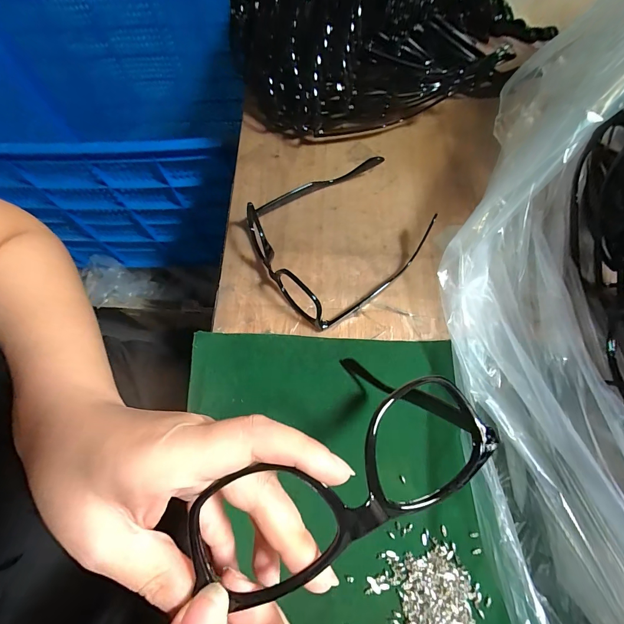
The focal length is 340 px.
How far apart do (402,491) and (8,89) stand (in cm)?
114.0

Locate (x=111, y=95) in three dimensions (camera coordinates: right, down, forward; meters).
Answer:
(-0.492, -0.530, 0.831)

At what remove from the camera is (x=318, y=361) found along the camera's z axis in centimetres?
30.0

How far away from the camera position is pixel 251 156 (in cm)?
39.1

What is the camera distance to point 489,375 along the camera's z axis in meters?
0.283

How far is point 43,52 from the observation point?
2.484 feet

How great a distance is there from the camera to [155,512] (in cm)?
13.0

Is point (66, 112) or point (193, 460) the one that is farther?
point (66, 112)

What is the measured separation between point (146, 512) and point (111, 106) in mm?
1028

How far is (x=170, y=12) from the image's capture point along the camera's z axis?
669 millimetres

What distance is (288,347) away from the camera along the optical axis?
30.6 centimetres

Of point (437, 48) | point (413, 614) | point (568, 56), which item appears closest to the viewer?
point (413, 614)

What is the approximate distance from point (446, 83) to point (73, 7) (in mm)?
804

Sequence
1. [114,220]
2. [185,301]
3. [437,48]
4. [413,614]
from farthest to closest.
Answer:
[185,301] > [114,220] > [437,48] > [413,614]

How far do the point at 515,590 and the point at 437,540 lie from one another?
6.2 centimetres

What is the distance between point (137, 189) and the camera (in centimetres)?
58.3

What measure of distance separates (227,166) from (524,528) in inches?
21.62

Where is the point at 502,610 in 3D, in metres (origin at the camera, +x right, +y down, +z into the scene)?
(0.131, 0.205, 0.233)

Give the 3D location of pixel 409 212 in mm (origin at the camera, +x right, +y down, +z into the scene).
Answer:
(103, -105, 356)

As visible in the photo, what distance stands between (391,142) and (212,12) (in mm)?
547

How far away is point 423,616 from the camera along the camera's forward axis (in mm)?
229

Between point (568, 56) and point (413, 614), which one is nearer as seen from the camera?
point (413, 614)

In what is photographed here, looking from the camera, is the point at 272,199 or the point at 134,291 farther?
the point at 134,291
